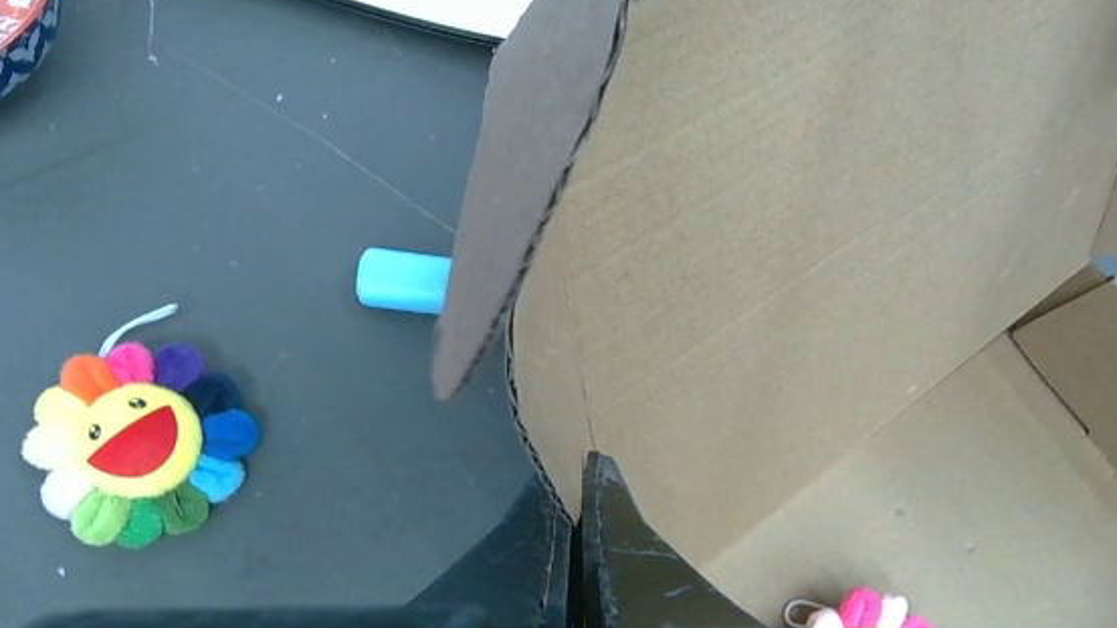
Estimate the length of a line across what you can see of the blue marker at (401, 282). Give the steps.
Physical span ≈ 2.3 cm
Opposite edges: (398, 310), (406, 252)
Apparent span = √((406 - 398)² + (310 - 252)²) = 59 px
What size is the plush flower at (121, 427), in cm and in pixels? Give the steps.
Physical span ≈ 6.9 cm
Opposite edges: (63, 369), (207, 513)
Apparent span = √((207 - 63)² + (513 - 369)²) = 204 px
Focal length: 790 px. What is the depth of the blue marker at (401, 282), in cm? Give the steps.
Distance from the camera = focal length × physical span / apparent span = 790 × 2.3 / 59 = 30.8 cm
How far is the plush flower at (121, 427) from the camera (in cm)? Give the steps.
Distance from the camera = focal length × physical span / apparent span = 790 × 6.9 / 204 = 26.7 cm
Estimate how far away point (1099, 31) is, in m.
0.23
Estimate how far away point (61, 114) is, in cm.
31.7
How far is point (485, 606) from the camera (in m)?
0.08
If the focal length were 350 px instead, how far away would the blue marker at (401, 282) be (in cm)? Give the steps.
Distance from the camera = focal length × physical span / apparent span = 350 × 2.3 / 59 = 13.6 cm
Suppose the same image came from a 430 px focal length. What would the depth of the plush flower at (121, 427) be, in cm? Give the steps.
Distance from the camera = focal length × physical span / apparent span = 430 × 6.9 / 204 = 14.5 cm
